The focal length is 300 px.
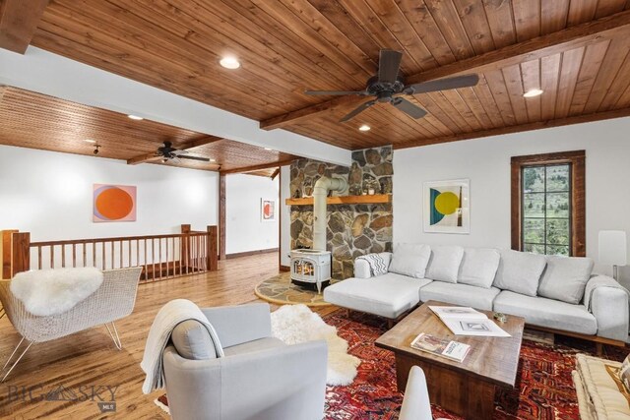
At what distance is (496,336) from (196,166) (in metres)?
7.08

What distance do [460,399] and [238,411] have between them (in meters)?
1.49

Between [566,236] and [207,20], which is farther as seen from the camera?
[566,236]

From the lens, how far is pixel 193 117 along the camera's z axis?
126 inches

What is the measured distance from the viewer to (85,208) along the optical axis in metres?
6.18

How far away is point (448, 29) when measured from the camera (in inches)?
78.2

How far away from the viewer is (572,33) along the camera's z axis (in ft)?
6.36

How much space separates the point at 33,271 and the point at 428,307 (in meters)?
3.54

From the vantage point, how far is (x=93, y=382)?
241 cm

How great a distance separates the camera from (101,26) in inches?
76.0

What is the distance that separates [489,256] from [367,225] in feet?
6.99

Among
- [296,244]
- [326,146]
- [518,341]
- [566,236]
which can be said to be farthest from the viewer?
[296,244]

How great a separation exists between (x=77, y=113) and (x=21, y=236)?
2367 mm

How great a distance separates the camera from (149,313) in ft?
13.2

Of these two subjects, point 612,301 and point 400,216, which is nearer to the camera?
point 612,301

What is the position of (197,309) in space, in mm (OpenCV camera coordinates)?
(-703, 594, 1795)

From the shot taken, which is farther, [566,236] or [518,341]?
[566,236]

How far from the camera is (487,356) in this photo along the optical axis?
202 centimetres

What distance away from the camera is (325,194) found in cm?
547

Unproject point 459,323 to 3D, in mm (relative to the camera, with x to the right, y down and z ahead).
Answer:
(1226, 962, 2553)

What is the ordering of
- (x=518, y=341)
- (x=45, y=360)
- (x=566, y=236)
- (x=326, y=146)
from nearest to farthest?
(x=518, y=341) < (x=45, y=360) < (x=566, y=236) < (x=326, y=146)

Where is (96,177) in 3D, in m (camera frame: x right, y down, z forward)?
(-4.56, -0.68, 6.29)

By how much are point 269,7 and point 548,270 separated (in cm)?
391
